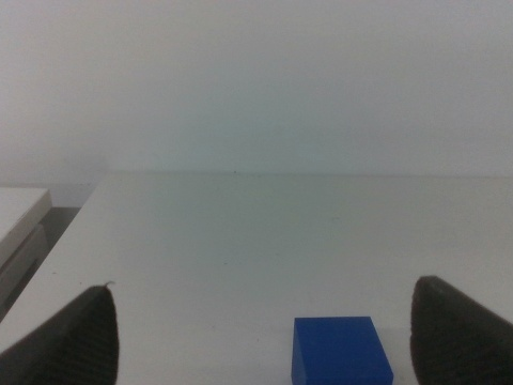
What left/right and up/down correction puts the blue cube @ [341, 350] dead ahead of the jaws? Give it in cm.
right by 5.2 cm, down by 12.0 cm
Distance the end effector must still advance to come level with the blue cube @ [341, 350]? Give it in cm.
13.7 cm
